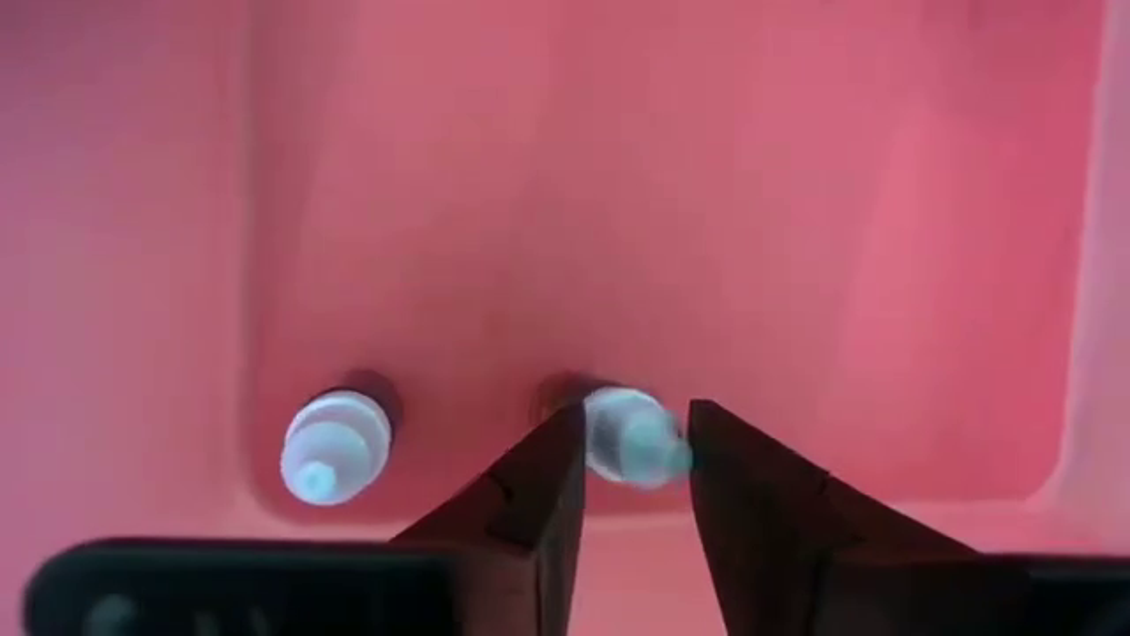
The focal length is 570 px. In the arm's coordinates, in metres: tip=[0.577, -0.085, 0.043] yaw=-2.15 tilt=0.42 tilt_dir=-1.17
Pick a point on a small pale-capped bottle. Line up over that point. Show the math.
Small pale-capped bottle: pixel (631, 435)
Spot straight below the gripper: (623, 423)
Error right in the picture ~ -0.004 m
Error up in the picture ~ 0.000 m
Picture right, in the arm's axes = (cos(yaw), sin(yaw)) = (cos(-2.15), sin(-2.15)) = (-0.547, -0.837)
Picture up, in the arm's axes = (-sin(yaw), cos(yaw)) = (0.837, -0.547)
Move = error right * picture right + error up * picture up = -0.004 * (-0.547, -0.837) + 0.000 * (0.837, -0.547) = (0.002, 0.003) m
Target = tip + move = (0.577, -0.085) + (0.002, 0.003) = (0.579, -0.082) m
Distance to move = sqrt(0.002**2 + 0.003**2) = 0.004 m
Lined up to begin with (within 0.02 m)? 0.004 < 0.02, so yes
